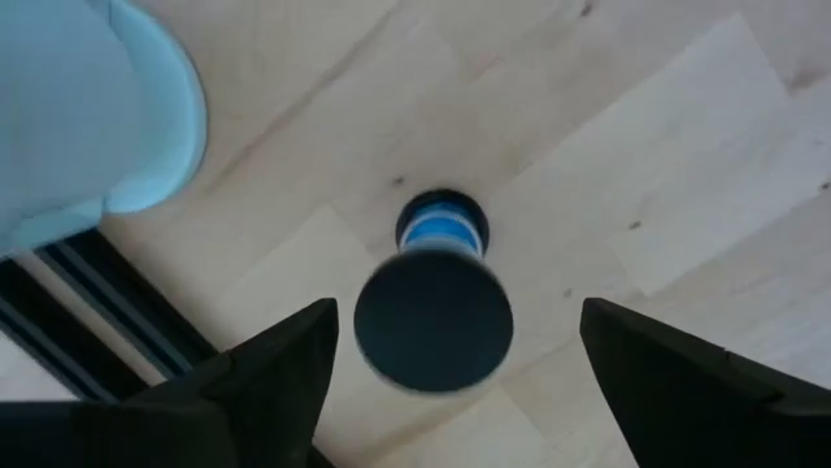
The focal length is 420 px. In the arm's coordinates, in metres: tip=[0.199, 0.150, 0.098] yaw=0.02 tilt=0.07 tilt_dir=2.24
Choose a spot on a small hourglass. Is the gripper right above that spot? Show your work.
Small hourglass: at (435, 319)
Spot straight below the gripper: (457, 303)
Error right in the image ≈ -0.005 m
Error up in the image ≈ -0.005 m
Image right, in the arm's axes = (cos(yaw), sin(yaw)) = (cos(0.02), sin(0.02)) = (1.000, 0.020)
Image up, in the arm's axes = (-sin(yaw), cos(yaw)) = (-0.020, 1.000)
Move = error right · image right + error up · image up = -0.005 · (1.000, 0.020) + (-0.005) · (-0.020, 1.000) = (-0.005, -0.005) m
New position = tip + move = (0.199, 0.150) + (-0.005, -0.005) = (0.194, 0.145) m
Distance to move = √((-0.005)² + (-0.005)²) = 0.007 m
Lined up (within 0.02 m)? 0.007 < 0.02, so yes
